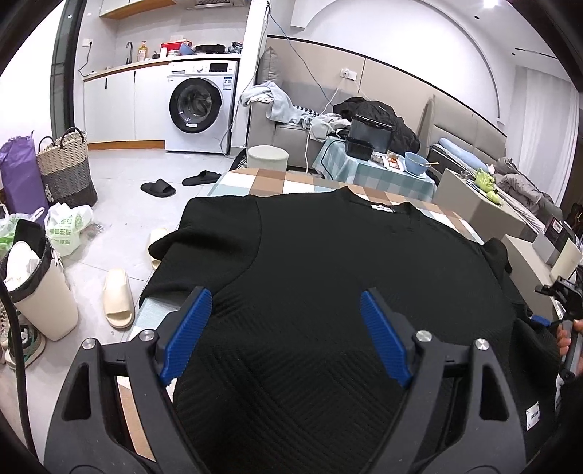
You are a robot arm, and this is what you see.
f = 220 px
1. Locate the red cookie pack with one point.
I don't see the red cookie pack anywhere in the frame.
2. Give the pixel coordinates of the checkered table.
(269, 182)
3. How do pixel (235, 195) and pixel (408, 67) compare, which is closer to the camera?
pixel (235, 195)
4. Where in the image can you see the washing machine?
(200, 105)
